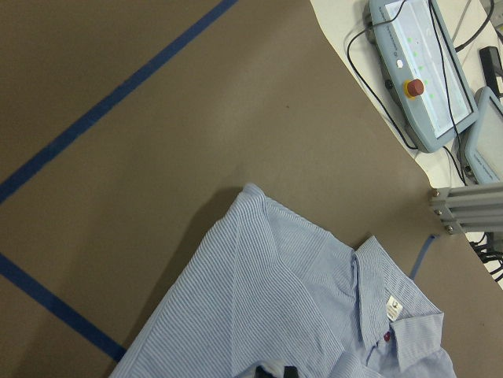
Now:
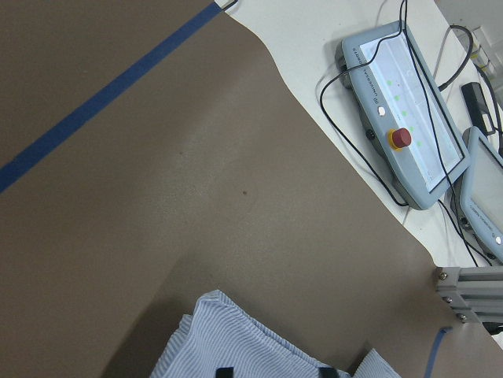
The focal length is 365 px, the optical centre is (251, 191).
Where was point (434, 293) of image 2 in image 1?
[428, 207]
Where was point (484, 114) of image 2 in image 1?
[498, 77]
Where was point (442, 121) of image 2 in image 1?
[455, 78]
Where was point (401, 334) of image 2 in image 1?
[398, 231]
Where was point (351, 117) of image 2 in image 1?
[373, 68]
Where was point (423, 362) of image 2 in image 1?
[414, 256]
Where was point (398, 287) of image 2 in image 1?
[399, 197]
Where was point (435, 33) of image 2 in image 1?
out of view
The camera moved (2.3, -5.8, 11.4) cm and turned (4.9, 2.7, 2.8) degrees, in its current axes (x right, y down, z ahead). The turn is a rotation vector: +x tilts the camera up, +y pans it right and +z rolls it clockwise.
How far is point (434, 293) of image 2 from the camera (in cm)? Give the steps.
In image 1: (428, 207)
Lens distortion: small
Without the rotation = (428, 207) rotated by (-4.9, -2.7, -2.8) degrees = (410, 230)
Disparity in y = 230 - 293 = -63 px
Pixels from centre = 230 - 191 = 39 px
Depth = (focal length * move down - pixels from centre * move ahead) / disparity = (365 * (-5.8) - 39 * 11.4) / (-63) = (-2117 - 444.6) / (-63) = -2561.6 / (-63) = 40.7 cm
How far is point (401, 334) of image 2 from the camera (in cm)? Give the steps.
In image 1: (398, 231)
Lens distortion: small
Without the rotation = (398, 231) rotated by (-4.9, -2.7, -2.8) degrees = (383, 255)
Disparity in y = 255 - 334 = -79 px
Pixels from centre = 255 - 191 = 64 px
Depth = (focal length * move down - pixels from centre * move ahead) / disparity = (365 * (-5.8) - 64 * 11.4) / (-79) = (-2117 - 729.6) / (-79) = -2846.6 / (-79) = 36.0 cm
